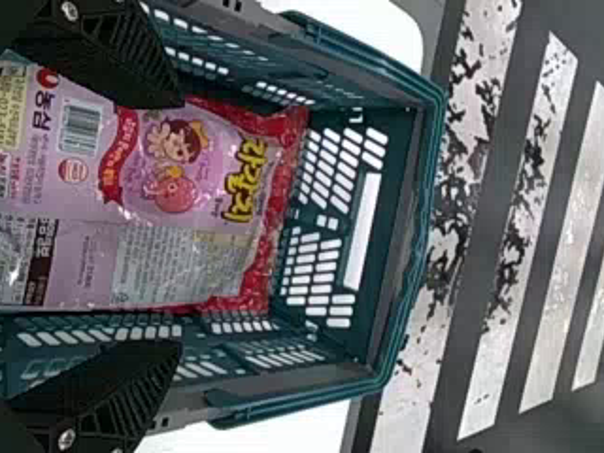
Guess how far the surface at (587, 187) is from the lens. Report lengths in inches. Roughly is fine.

105

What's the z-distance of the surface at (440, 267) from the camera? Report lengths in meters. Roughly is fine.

1.83

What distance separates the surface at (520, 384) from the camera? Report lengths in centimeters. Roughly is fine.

256

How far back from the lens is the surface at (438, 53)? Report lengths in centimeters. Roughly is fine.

157

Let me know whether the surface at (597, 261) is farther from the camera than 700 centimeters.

no

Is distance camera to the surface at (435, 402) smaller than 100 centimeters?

no

